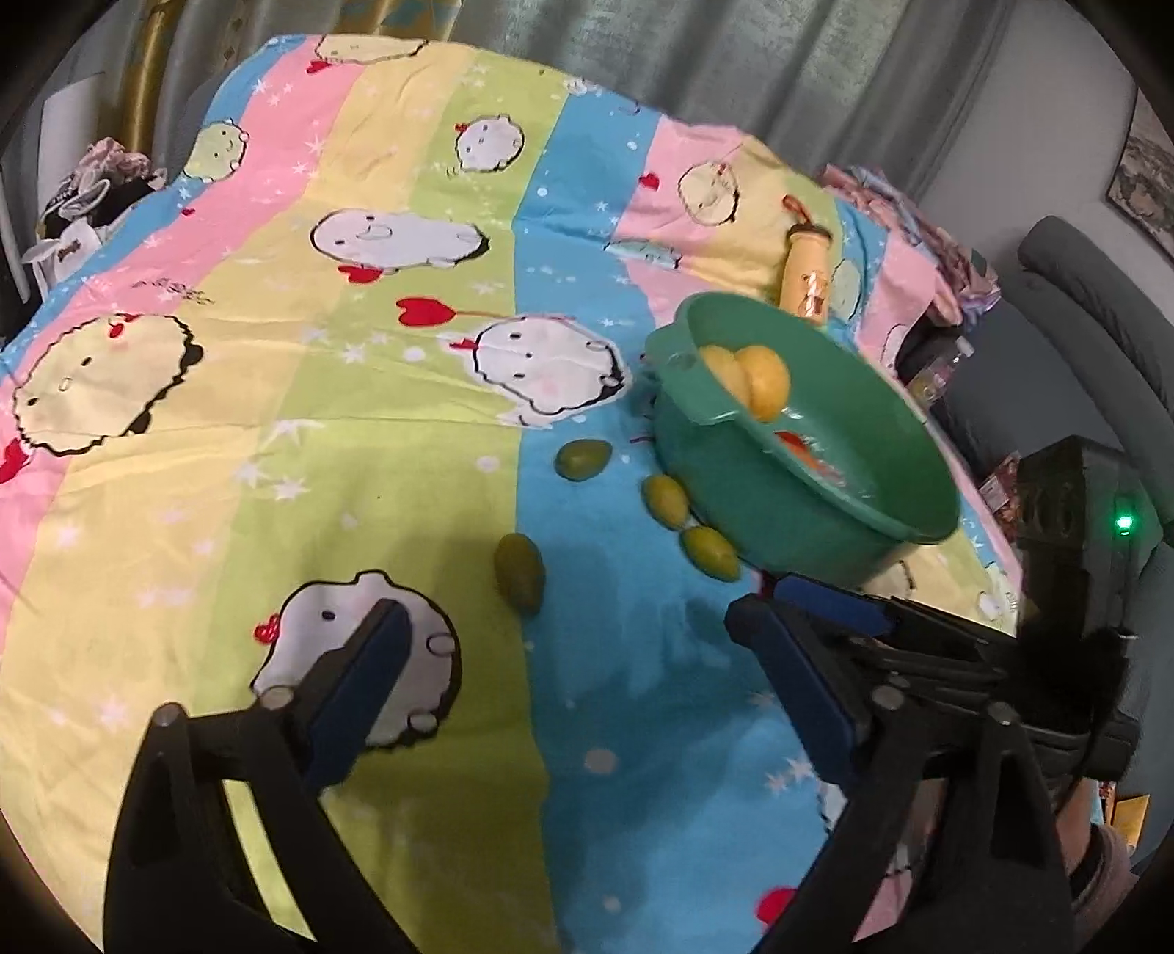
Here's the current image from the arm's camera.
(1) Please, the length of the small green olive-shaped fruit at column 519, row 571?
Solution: ~32 millimeters
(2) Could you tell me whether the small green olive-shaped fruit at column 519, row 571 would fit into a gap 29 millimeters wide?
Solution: yes
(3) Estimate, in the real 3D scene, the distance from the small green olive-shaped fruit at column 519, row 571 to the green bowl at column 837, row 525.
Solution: ~128 millimeters
